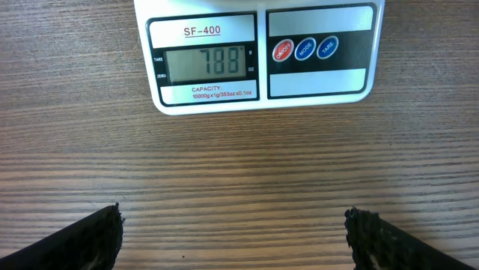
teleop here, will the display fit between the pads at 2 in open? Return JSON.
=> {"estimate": true}
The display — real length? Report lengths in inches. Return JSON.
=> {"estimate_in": 2.0}
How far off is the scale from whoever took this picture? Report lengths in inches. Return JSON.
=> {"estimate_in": 6.1}
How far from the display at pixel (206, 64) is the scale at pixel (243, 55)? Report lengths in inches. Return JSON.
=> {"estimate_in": 1.0}
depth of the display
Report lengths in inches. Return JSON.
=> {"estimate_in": 6.2}
